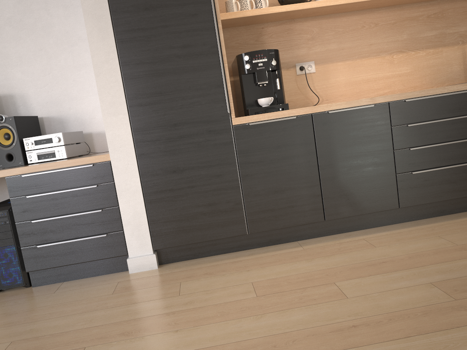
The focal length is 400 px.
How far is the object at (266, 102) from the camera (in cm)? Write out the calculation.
Opposite edges: (257, 102), (273, 100)
Actual size ≈ 10.1 cm
Size in the image = sqrt((273 - 257)^2 + (102 - 100)^2) = 16 px
Depth = focal length * actual size / size in the image = 400 * 10.1 / 16 = 252.5 cm
